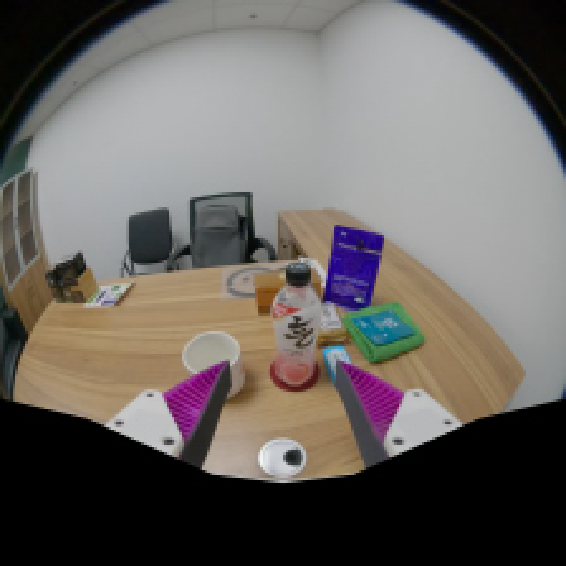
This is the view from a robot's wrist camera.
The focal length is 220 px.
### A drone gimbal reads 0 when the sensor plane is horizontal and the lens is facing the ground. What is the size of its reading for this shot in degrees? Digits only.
59

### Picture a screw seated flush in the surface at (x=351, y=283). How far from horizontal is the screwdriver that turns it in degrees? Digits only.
13

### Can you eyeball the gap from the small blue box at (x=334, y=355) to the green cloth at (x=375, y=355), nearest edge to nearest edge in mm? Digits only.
35

